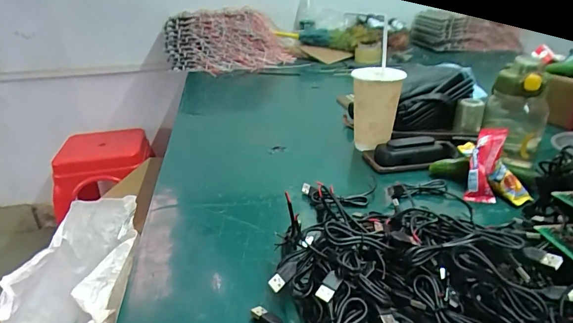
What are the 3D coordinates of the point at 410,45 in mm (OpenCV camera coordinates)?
(493, -462, 1507)

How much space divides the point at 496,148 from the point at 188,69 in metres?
0.951

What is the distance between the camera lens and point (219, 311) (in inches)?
13.68

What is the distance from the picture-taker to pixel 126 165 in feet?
4.235

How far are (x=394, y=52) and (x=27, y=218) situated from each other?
167.3 cm

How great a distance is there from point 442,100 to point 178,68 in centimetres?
83.2

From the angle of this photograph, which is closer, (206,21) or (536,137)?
(536,137)

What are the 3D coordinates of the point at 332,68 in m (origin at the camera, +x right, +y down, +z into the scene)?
(0.168, -0.337, 1.374)

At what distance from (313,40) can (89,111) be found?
89.6 centimetres

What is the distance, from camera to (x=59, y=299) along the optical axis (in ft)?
1.976

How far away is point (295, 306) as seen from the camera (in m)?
0.356

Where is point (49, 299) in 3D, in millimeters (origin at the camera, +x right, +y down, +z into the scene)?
(-369, 215, 590)

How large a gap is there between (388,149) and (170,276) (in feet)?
1.328

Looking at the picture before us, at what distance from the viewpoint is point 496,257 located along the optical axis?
0.364 metres

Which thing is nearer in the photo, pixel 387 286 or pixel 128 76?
pixel 387 286

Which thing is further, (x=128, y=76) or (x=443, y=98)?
(x=128, y=76)

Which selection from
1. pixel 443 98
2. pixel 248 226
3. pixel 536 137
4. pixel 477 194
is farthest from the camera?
pixel 443 98

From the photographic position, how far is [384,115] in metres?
0.656

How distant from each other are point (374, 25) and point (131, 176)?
3.502 feet

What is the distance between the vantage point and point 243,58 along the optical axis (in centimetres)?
126.0

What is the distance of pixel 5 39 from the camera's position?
51.12 inches

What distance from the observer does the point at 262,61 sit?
1.328 m

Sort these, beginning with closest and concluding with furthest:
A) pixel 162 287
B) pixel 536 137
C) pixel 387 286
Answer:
pixel 387 286, pixel 162 287, pixel 536 137
